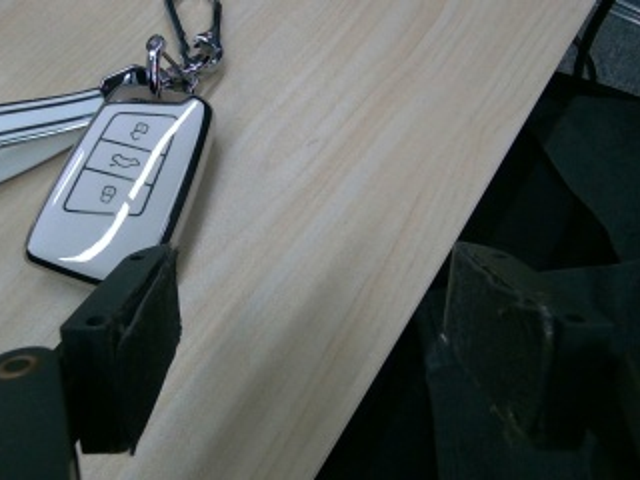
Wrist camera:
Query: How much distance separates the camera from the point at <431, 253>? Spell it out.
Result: Six inches.
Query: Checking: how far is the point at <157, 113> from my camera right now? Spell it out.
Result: Five inches.
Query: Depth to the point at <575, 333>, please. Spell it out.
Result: Three inches.
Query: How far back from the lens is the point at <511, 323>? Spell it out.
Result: Three inches.
